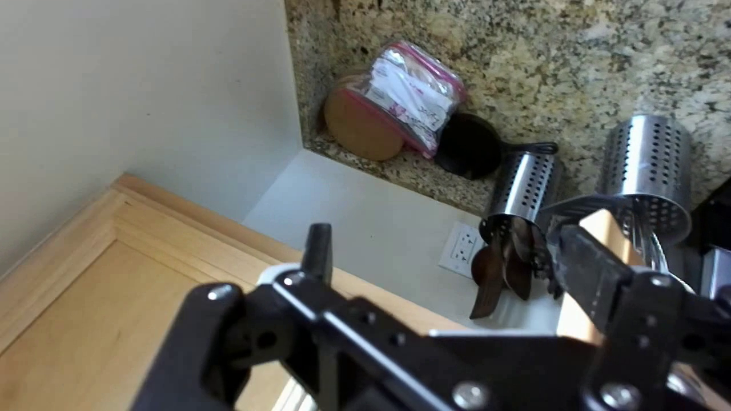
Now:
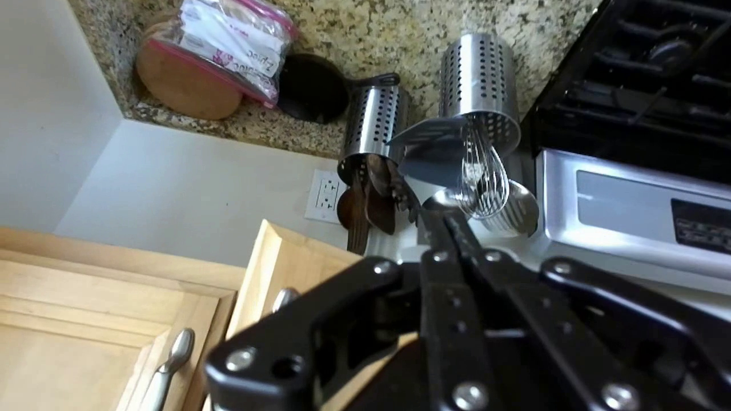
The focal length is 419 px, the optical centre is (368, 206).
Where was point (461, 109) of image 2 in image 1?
[624, 190]
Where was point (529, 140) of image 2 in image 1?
[699, 234]
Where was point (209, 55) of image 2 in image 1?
[386, 106]
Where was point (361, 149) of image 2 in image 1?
[506, 211]
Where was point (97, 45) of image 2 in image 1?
[301, 88]
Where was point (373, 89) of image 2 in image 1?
[528, 155]
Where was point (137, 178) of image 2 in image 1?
[302, 199]
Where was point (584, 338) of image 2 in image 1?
on the gripper
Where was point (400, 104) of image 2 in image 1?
[554, 173]
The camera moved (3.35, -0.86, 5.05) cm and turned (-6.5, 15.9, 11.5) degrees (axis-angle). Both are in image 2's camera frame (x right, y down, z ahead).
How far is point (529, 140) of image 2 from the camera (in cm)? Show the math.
In image 1: (699, 234)
Lens distortion: small
With the camera's turn undone = (699, 234) rotated by (6.5, -15.9, -11.5) degrees = (537, 139)
Parallax in x = 537 - 529 = 8 px, too small to triangulate
Depth by eye: about 77.2 cm
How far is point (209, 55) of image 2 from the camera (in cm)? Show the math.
In image 1: (386, 106)
Lens distortion: small
With the camera's turn undone = (386, 106) rotated by (6.5, -15.9, -11.5) degrees = (240, 60)
Parallax in x = 240 - 209 = 31 px
Pixels from centre = 240 - 368 = -128 px
Depth = (focal length * move right - pixels from centre * move ahead) / parallax = (419 * 3.35 - (-128) * 5.05) / 31 = (1403.65 - (-646.4)) / 31 = 2050.05 / 31 = 66.1 cm
